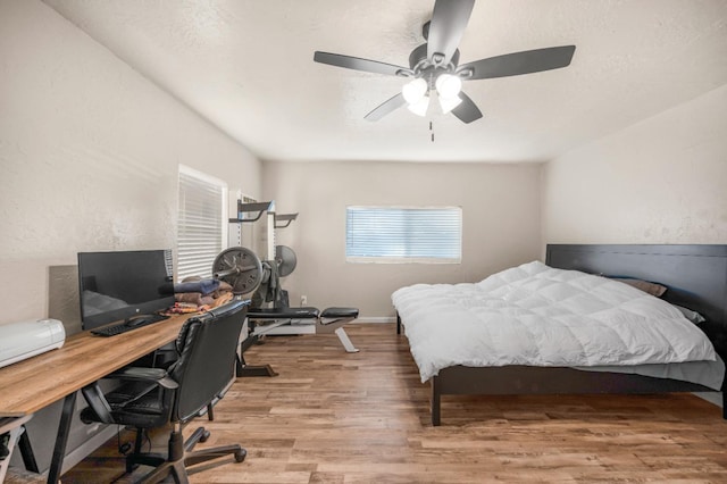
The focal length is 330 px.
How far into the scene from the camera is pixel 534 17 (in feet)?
5.52

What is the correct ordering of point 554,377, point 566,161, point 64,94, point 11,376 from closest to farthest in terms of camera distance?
point 11,376, point 64,94, point 554,377, point 566,161

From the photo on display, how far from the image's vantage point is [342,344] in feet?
12.5

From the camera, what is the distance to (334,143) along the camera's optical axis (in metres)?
3.92

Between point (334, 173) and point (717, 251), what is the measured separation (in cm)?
403

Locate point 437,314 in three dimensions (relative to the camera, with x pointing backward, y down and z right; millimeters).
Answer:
(-2572, 565, 583)

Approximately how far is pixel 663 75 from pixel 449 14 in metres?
2.02

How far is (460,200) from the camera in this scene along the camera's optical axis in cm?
491

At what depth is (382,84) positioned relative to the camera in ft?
7.93

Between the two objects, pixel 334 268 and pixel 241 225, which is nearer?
pixel 241 225

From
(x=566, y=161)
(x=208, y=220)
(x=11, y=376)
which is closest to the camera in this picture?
(x=11, y=376)

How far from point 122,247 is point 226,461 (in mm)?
1482

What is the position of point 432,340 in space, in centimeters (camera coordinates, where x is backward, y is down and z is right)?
(-226, 68, 47)

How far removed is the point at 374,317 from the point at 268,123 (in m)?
3.00

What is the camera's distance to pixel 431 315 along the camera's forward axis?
2.59 meters

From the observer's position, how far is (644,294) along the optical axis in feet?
8.30

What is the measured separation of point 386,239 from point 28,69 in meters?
3.98

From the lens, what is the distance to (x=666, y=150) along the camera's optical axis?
2914 mm

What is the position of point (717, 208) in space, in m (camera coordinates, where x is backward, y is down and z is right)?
(-2.49, -0.25, 2.68)

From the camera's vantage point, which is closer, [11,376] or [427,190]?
[11,376]

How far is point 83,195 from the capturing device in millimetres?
1861

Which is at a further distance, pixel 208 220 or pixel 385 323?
pixel 385 323

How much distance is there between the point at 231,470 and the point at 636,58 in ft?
11.2
